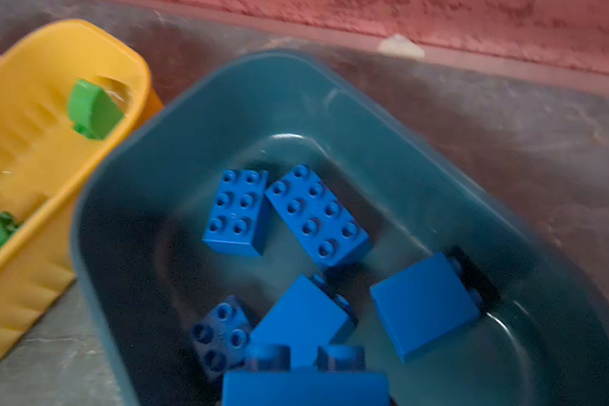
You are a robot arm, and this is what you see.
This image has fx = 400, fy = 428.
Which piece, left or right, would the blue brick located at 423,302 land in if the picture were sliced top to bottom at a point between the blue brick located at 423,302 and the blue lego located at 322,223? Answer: right
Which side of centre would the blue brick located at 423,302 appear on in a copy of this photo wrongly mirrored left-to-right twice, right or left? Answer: right
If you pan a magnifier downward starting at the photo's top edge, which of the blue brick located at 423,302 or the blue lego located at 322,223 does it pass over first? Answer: the blue lego
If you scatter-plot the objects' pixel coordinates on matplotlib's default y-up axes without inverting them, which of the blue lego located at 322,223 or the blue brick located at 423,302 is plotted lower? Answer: the blue lego
